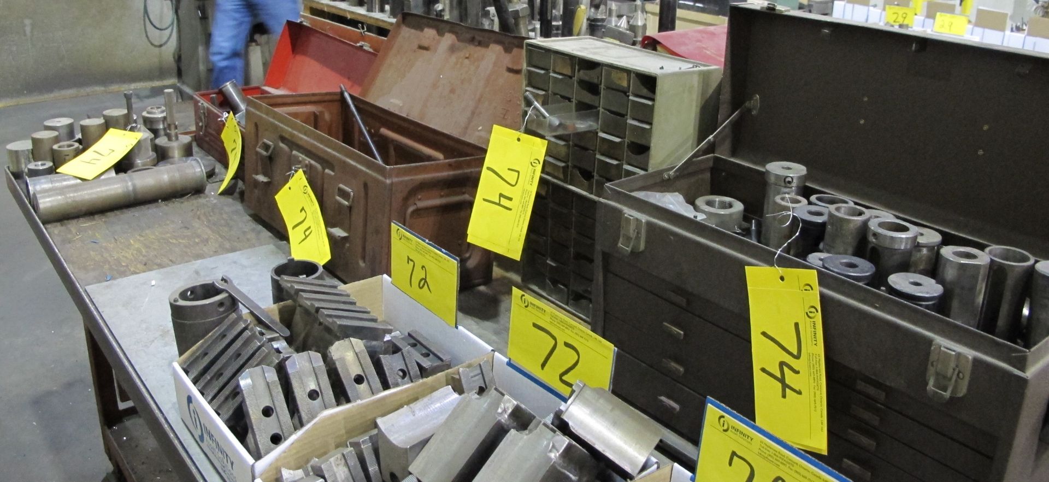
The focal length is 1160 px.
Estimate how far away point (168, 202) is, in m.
1.82
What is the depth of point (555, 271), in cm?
146.6
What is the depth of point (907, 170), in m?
1.26
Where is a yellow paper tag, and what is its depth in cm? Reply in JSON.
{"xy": [789, 354], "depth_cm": 107.0}
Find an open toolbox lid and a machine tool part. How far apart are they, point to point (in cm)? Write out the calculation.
Open toolbox lid: pixel (449, 77), depth ≈ 182.3 cm
Machine tool part: pixel (119, 190), depth ≈ 174.4 cm
Difference in the image plane ≈ 52.2 cm
Depth difference = 182.3 − 174.4 = 7.9 cm
Distance = √(difference in the image plane² + depth difference²) = √(52.2² + 7.9²) = 52.8 cm
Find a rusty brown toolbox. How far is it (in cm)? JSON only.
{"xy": [364, 181], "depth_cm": 144.1}
